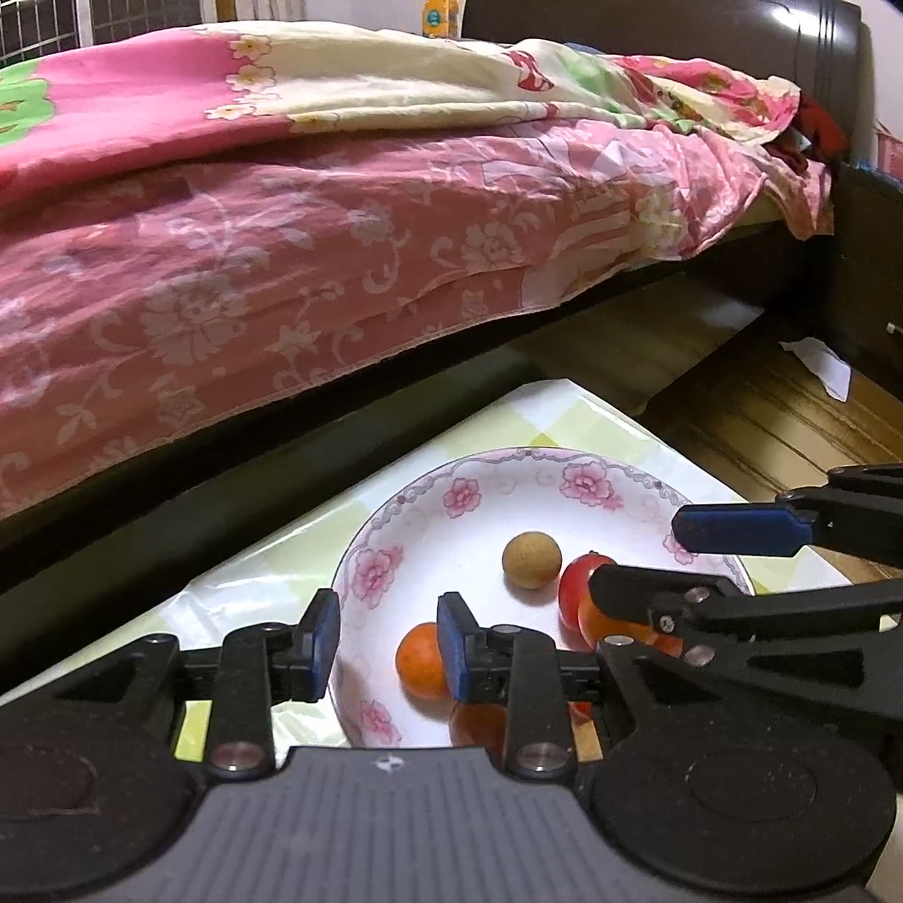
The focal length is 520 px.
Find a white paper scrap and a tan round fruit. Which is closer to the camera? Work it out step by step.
White paper scrap: pixel (820, 364), depth ≈ 86.9 cm
Tan round fruit: pixel (531, 559), depth ≈ 21.4 cm
Compare the depths: 21.4 < 86.9
Answer: tan round fruit
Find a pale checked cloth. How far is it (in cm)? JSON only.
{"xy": [550, 409], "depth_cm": 30.6}
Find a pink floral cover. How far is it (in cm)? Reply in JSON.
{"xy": [175, 279], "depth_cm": 17.9}
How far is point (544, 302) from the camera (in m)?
0.292
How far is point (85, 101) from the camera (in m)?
0.184
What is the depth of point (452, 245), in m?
0.246
